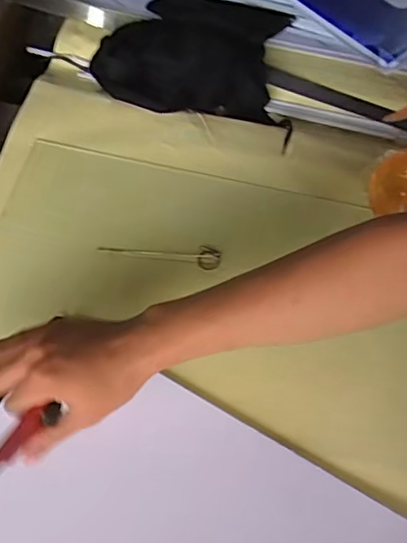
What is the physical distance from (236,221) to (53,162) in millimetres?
234

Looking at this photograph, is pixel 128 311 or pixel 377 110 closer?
pixel 128 311

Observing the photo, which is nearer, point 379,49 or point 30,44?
point 379,49

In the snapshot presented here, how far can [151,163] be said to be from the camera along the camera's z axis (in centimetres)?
64.4

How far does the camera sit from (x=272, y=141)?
0.661 metres

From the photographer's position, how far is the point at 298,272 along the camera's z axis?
0.412 m

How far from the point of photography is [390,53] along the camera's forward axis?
24.28 inches

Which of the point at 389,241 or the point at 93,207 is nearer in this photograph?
the point at 389,241

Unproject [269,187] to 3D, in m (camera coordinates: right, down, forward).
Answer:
(0.080, -0.101, 0.628)

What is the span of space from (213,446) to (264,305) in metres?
0.204

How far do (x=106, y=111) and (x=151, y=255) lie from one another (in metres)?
0.225

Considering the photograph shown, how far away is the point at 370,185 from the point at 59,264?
0.369 meters

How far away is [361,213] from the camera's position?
608 millimetres

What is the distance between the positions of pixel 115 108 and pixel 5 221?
208 mm

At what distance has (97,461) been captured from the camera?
0.500m

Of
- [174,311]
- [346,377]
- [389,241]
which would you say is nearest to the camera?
[389,241]

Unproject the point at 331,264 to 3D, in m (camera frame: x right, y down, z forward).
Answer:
(0.102, -0.005, 0.404)

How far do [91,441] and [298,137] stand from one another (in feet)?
1.455

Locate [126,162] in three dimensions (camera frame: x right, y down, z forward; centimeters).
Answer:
(-9.3, -13.2, 64.4)

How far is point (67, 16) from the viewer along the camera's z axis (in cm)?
72.6

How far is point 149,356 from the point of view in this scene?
0.418m

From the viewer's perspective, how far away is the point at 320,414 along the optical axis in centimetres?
51.0

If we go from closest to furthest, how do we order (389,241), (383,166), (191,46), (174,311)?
(389,241) < (174,311) < (383,166) < (191,46)
